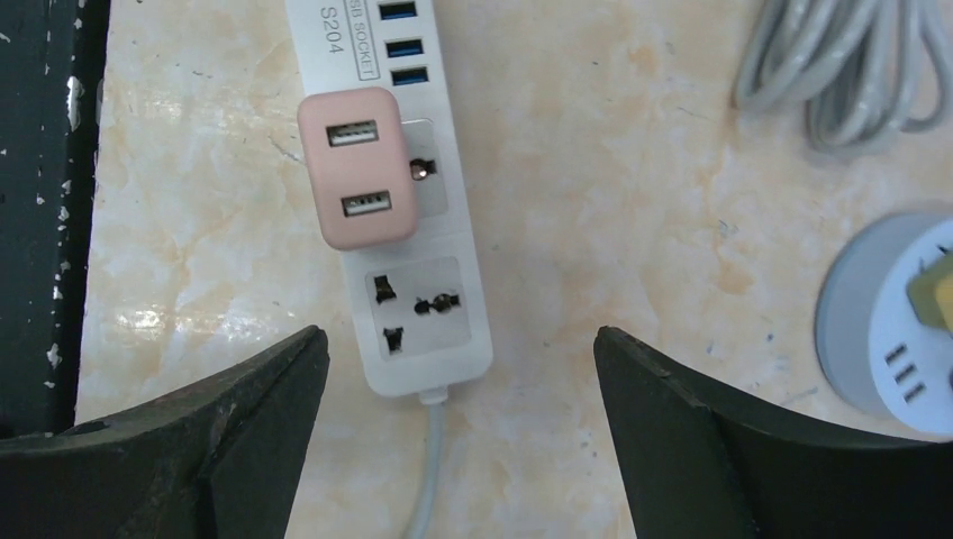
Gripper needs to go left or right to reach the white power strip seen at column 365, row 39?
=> left
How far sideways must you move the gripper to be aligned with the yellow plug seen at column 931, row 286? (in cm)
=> 20.3 cm to the right
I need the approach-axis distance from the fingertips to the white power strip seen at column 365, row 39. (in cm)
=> 8.4 cm
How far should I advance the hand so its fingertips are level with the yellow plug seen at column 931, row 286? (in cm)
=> 5.0 cm
